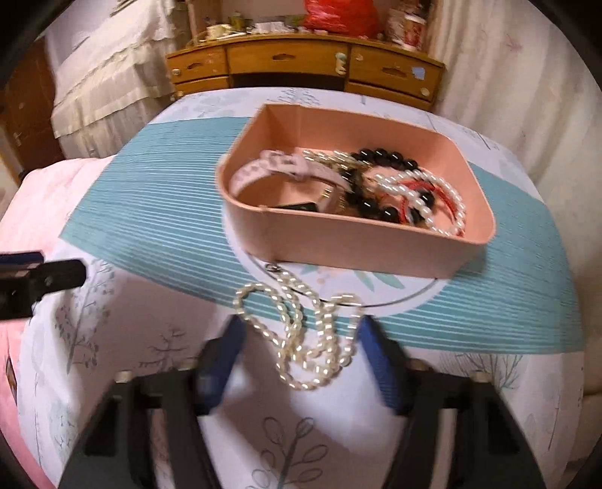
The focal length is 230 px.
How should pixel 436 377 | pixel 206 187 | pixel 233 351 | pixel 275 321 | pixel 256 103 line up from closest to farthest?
pixel 436 377 → pixel 233 351 → pixel 275 321 → pixel 206 187 → pixel 256 103

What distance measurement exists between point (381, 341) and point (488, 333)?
0.340 feet

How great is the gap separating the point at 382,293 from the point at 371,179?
100 millimetres

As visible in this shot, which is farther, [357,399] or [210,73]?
[210,73]

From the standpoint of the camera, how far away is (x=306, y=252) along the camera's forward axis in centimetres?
13.2

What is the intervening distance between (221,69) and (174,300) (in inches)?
40.72

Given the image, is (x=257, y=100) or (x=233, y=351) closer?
(x=233, y=351)

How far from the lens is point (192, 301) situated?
0.131 metres

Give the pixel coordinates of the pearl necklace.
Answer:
(301,331)

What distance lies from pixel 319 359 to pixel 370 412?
0.139 ft

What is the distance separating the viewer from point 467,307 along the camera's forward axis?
0.420 ft

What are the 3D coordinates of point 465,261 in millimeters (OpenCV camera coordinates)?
(102, 2, 118)

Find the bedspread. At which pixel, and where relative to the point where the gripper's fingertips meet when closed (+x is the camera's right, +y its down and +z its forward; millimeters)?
(489, 312), offset (137, 3, -5)

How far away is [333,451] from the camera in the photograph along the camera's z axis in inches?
3.49

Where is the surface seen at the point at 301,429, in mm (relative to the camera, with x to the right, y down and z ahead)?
(0, 89, 96)

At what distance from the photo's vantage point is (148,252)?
0.490ft

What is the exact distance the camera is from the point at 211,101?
0.293 meters

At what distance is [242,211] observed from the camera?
0.349ft

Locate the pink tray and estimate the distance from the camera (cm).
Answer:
[361, 245], 11.8 cm

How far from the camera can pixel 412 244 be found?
0.110 m
